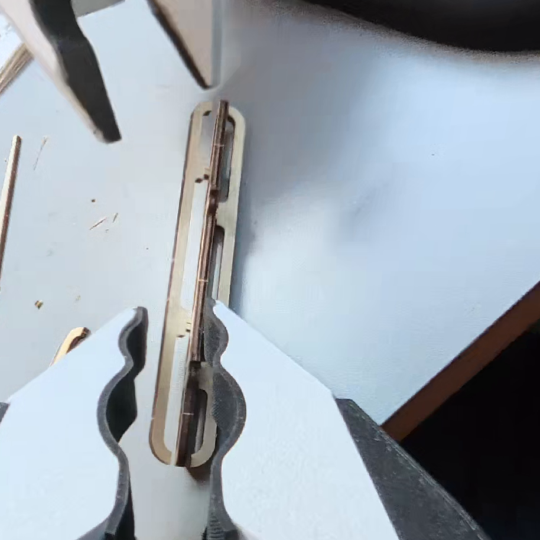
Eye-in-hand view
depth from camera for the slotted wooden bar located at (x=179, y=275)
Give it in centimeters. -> 15.6
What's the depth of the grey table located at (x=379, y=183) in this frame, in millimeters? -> 159
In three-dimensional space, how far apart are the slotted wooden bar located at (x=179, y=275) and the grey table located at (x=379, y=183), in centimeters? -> 6.7
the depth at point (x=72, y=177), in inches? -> 8.8
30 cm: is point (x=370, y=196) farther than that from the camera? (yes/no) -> no
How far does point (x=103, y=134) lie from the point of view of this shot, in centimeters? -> 15.1
